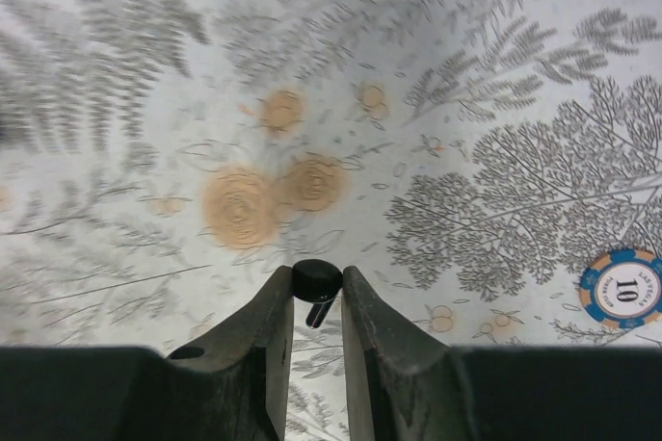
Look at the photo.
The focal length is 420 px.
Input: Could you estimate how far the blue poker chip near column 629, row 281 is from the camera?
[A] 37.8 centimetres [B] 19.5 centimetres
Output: B
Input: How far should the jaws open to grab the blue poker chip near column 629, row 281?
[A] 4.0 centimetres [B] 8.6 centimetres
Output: A
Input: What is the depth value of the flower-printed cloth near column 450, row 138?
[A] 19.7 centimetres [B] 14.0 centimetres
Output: A
